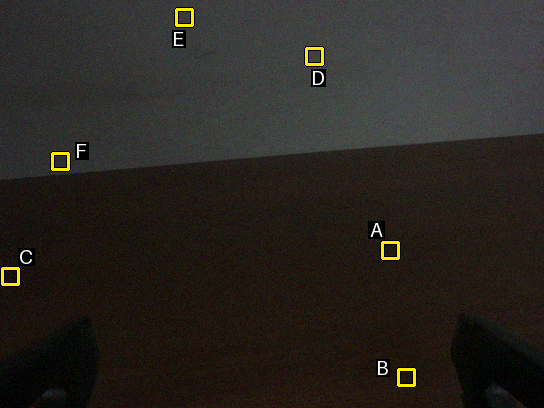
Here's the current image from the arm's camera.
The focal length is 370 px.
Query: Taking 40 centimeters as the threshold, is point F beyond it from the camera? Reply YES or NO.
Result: YES
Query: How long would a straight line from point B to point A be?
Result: Estimated: 14.9 centimeters.
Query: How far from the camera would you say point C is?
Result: Point C sits about 39.1 centimeters away.
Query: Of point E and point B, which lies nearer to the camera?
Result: point B
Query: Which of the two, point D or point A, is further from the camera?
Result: Point D is further.
